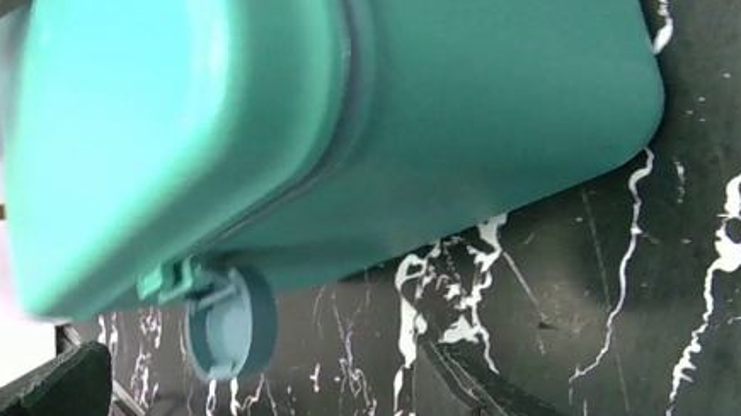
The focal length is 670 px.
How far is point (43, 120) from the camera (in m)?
0.22
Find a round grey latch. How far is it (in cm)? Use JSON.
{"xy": [230, 317], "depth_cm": 21.2}
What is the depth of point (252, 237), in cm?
19.1
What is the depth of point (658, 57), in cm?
20.3
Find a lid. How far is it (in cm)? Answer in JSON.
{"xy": [169, 75], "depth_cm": 13.5}
